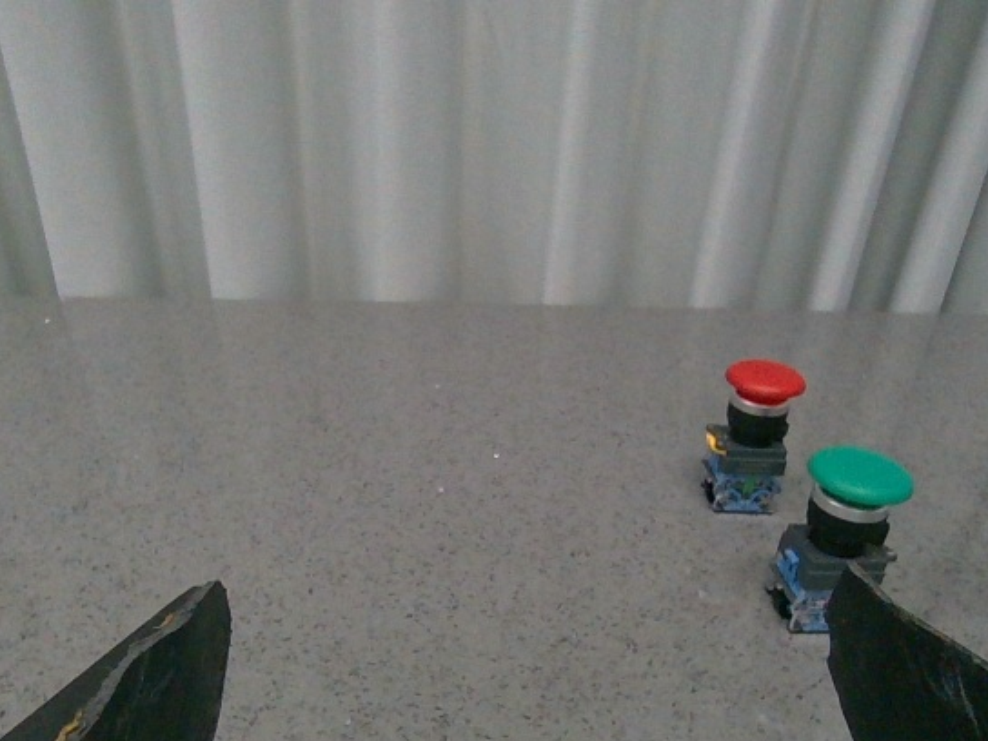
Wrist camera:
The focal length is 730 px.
The distance from the fingertips to the red-capped button is 29.9cm.
